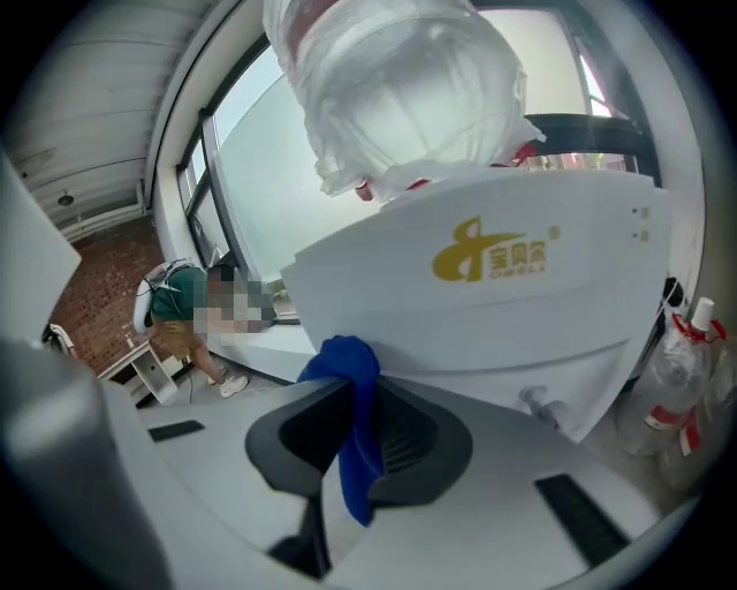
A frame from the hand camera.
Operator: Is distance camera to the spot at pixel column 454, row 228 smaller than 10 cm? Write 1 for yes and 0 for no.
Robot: 1
